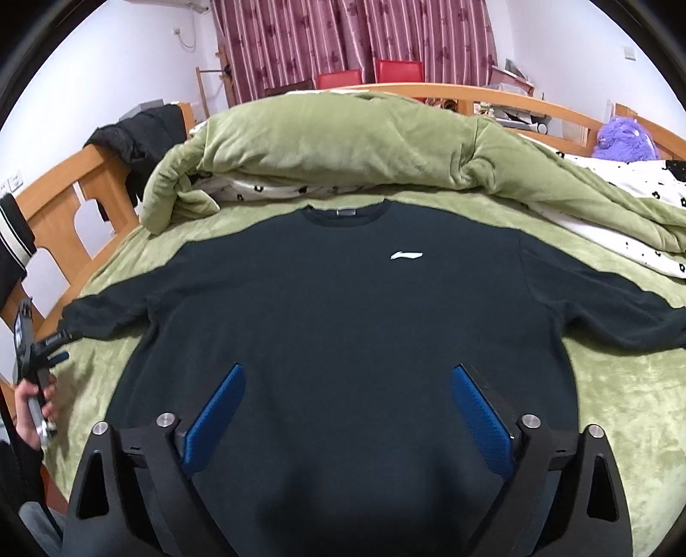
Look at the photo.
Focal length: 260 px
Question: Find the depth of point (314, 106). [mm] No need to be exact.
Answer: 492 mm

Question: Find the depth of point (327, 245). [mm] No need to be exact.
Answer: 423 mm

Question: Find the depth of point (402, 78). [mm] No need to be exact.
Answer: 1446 mm

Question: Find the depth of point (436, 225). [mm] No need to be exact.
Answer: 422 mm

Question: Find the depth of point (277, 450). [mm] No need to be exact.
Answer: 198 mm

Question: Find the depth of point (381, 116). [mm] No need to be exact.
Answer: 498 mm

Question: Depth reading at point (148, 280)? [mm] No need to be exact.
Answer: 395 mm

